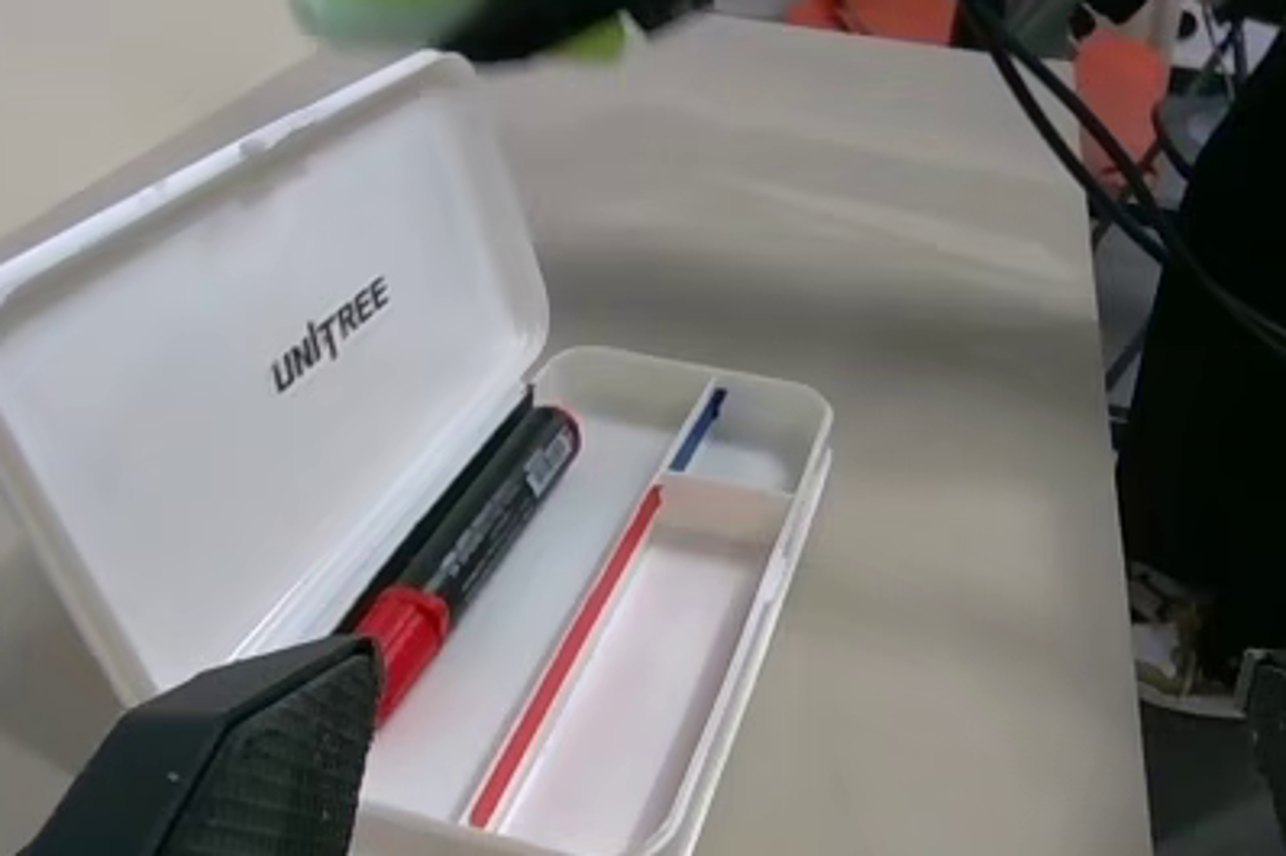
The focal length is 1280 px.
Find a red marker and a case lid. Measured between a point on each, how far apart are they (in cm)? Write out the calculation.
Red marker: pixel (424, 602), depth ~ 26.9 cm
Case lid: pixel (231, 379), depth ~ 24.5 cm
Offset across the image ~ 5.3 cm
Depth offset = 26.9 - 24.5 = 2.4 cm
Distance = sqrt(offset across the image**2 + depth offset**2) = sqrt(5.3**2 + 2.4**2) = 5.8 cm
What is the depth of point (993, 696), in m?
0.280
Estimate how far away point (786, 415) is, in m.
0.363
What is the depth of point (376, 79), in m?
0.290
